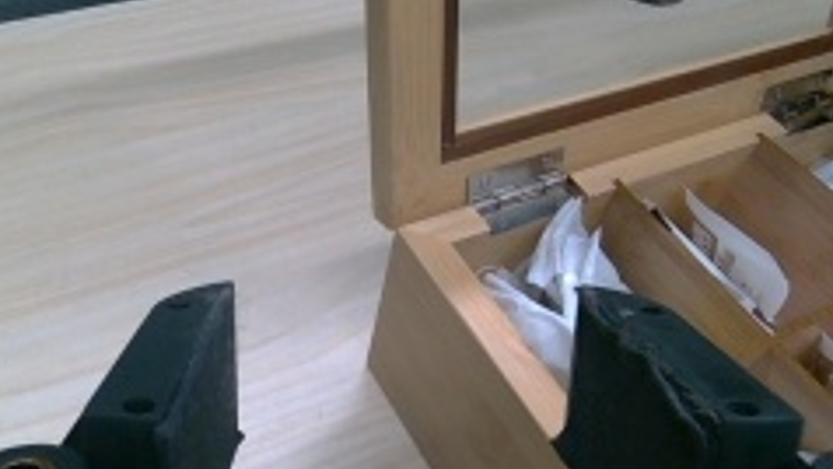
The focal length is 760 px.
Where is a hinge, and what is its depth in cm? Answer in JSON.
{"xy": [516, 194], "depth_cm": 24.4}
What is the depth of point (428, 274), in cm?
21.9
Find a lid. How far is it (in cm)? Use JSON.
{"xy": [530, 71], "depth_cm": 24.8}
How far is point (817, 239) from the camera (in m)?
0.262
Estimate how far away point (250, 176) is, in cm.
34.6
